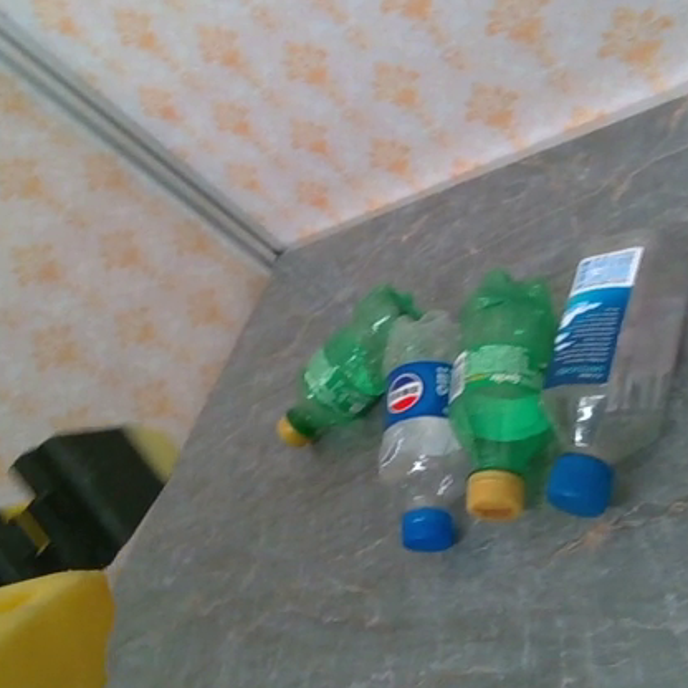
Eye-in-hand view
From where this photo was taken, how far away is the blue cap near (581, 478)? -> 0.309 meters
If I drew a straight line from the blue cap near (581, 478) to the blue label near (419, 384), how long would it be? -> 0.134 meters
Let me know whether the blue cap near (581, 478) exceeds 0.01 meters in width. Return a boolean. -> true
What depth would a depth sensor at the camera report for the blue label near (419, 384)? -> 0.407 meters
